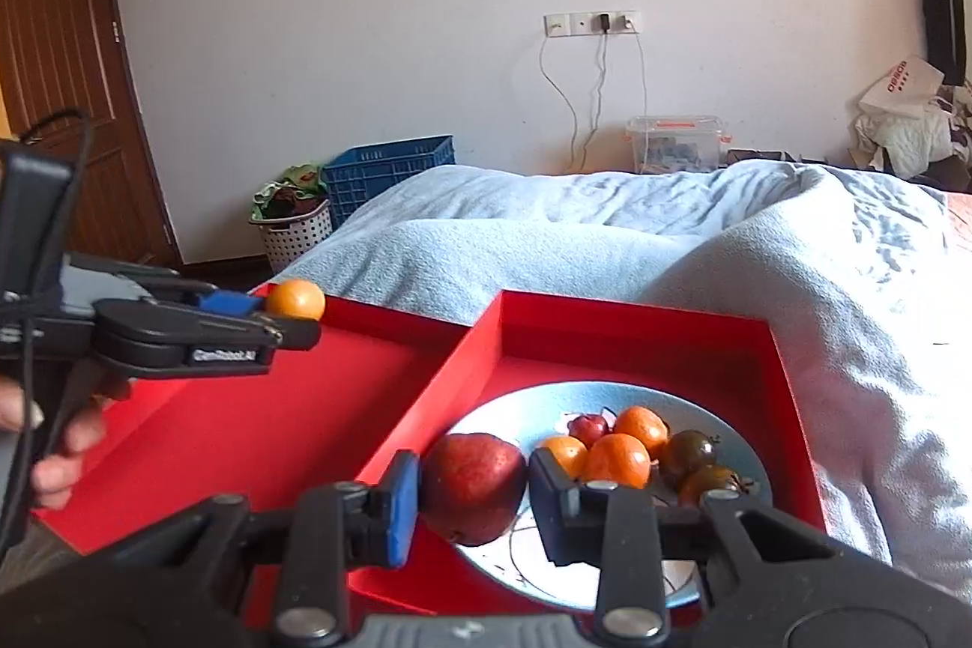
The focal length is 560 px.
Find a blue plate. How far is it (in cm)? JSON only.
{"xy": [569, 583], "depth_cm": 26.6}
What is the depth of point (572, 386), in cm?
39.7
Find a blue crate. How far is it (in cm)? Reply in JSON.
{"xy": [387, 166], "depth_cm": 191.9}
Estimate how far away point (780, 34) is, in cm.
165.2
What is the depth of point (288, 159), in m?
2.272
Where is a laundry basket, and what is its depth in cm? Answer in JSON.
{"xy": [297, 226], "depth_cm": 194.6}
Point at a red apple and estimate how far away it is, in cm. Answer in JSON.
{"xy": [474, 486], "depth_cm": 12.9}
